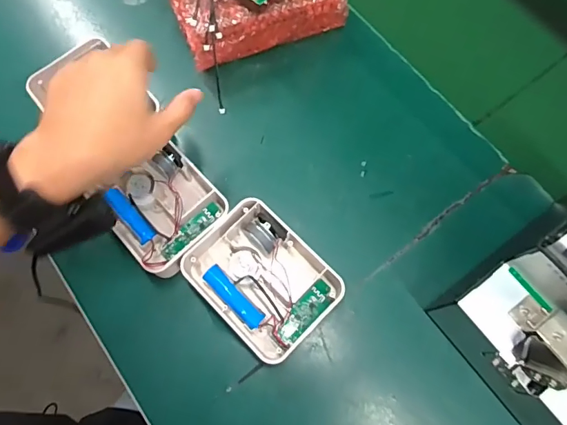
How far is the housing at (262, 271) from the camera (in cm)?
42.3
